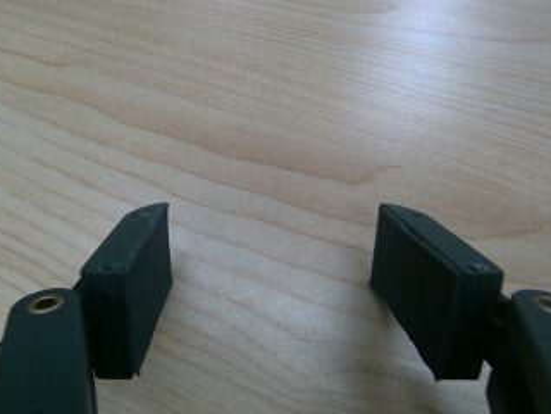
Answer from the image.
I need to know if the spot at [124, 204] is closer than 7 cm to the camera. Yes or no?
no
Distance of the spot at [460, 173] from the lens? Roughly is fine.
~13 cm
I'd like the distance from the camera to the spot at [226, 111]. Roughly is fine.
~14 cm
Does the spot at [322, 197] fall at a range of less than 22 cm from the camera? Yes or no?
yes
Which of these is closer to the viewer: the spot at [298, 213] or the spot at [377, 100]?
the spot at [298, 213]
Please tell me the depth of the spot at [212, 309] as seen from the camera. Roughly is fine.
~10 cm
